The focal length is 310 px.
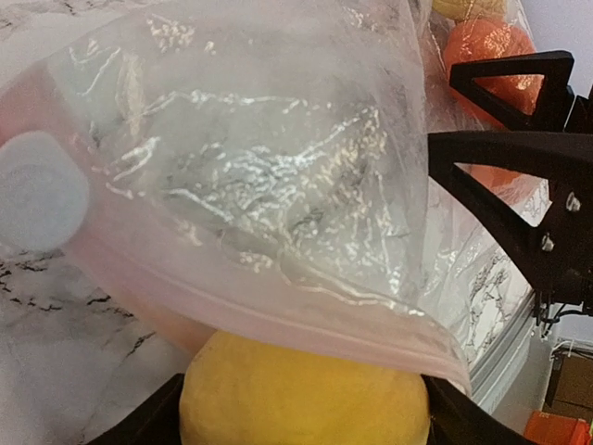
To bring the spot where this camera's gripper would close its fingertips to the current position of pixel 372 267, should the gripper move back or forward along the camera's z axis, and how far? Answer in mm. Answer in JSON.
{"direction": "forward", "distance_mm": 65}

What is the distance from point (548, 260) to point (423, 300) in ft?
0.33

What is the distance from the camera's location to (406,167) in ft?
0.56

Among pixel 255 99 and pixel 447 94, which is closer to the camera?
pixel 255 99

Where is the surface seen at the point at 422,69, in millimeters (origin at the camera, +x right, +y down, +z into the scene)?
(82, -109, 185)

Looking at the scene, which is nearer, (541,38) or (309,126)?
(309,126)

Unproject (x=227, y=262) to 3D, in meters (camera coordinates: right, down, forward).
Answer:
(-0.028, 0.012, 0.113)

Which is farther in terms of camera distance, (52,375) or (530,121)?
(530,121)

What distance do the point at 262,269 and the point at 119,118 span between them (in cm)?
7.8

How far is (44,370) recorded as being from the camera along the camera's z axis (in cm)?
7.4

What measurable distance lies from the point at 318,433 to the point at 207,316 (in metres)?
0.06

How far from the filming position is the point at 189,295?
4.11 inches

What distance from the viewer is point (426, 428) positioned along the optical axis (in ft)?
0.24

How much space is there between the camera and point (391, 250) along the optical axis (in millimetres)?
165

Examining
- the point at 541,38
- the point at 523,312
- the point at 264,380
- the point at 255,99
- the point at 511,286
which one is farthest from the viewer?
the point at 541,38

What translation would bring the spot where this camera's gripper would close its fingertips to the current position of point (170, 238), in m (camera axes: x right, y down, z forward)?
(-0.046, -0.050, 0.009)

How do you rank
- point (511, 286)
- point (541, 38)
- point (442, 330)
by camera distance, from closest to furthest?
point (442, 330) < point (511, 286) < point (541, 38)

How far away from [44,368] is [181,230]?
7.2 centimetres

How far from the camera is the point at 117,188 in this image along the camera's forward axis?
0.09m

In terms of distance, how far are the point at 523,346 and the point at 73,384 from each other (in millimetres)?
494

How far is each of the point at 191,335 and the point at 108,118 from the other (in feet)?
0.27

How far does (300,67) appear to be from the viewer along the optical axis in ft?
0.43

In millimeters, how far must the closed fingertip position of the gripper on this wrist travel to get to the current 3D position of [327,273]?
59

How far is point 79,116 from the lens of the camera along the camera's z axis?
8.1 cm

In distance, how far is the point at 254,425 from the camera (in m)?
0.06

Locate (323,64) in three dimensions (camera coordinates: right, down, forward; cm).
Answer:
(1.0, -7.9, 13.7)

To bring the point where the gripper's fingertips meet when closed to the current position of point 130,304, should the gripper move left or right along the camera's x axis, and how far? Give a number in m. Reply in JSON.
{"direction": "left", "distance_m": 0.060}
